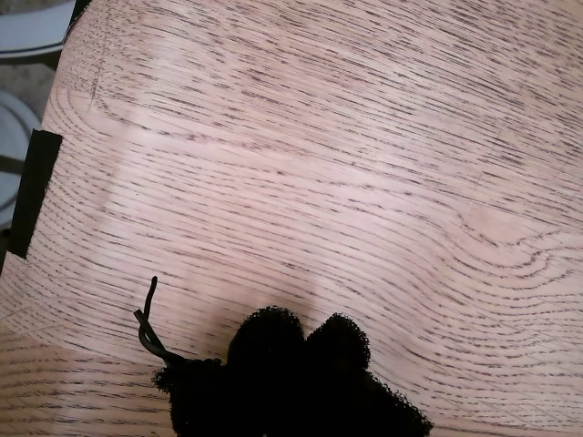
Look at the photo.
How much distance separates the camera from pixel [557, 183]?
(A) 0.11 metres
(B) 0.07 metres
(C) 0.17 metres
Answer:
A
Judge whether pixel [424, 255] lies more than 0.24 metres away from the camera.
(A) Yes
(B) No
Answer:
B
Distance of pixel [504, 243] from the lens?
(A) 0.03 metres
(B) 0.07 metres
(C) 0.11 metres
(D) 0.05 metres
Answer:
C
